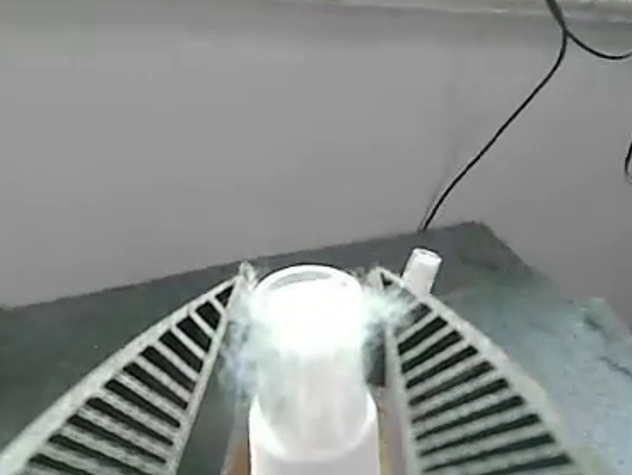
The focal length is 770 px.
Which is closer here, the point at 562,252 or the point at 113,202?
the point at 113,202

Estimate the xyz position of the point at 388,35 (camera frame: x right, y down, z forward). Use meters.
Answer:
(0.059, -0.163, 0.615)

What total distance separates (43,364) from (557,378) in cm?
42.6

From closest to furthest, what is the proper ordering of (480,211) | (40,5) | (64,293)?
(40,5)
(64,293)
(480,211)

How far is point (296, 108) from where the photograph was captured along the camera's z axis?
0.604 meters

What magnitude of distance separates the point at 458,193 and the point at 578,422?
0.830 feet

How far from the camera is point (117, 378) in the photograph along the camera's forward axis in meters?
0.107

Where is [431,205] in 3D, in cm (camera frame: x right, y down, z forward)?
(11.6, -3.2, 78.2)

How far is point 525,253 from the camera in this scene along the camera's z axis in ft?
3.098

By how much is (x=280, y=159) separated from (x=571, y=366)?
12.75 inches

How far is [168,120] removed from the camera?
0.540 metres

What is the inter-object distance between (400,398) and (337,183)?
58.1 cm

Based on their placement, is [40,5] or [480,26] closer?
[40,5]

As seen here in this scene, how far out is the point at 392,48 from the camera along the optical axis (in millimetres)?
627

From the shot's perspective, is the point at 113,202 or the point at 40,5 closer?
the point at 40,5

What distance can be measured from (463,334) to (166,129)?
1.504 ft

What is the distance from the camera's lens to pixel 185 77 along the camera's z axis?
20.80 inches

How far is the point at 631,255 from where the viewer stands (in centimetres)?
114.1

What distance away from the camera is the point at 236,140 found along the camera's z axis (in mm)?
587

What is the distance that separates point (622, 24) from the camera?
0.784 meters

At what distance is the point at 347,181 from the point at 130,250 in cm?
20.7

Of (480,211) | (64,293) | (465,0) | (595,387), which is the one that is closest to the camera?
(64,293)

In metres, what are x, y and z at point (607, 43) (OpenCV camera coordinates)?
(0.297, -0.198, 0.788)
